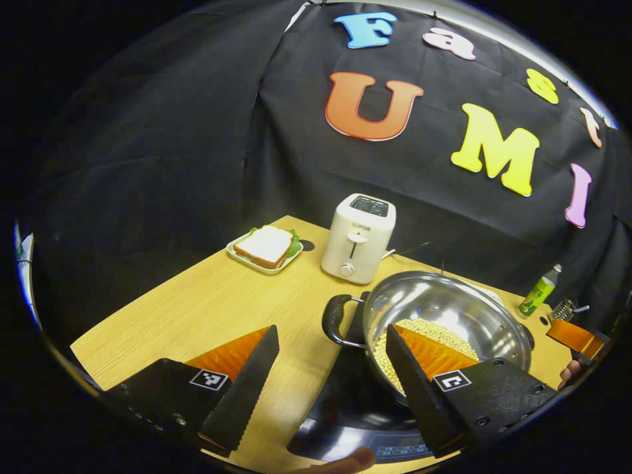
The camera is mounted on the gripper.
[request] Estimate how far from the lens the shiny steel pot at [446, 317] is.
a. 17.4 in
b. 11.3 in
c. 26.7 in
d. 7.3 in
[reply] b.
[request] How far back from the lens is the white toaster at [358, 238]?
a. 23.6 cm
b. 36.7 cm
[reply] b.
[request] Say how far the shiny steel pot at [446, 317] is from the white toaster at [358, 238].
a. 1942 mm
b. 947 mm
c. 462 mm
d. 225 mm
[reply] d.
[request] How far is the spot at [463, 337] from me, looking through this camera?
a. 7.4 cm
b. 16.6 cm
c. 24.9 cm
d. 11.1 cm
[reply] c.
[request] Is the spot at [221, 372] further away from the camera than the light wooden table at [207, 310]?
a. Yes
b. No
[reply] b.
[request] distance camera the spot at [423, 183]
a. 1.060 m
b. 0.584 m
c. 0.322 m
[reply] b.
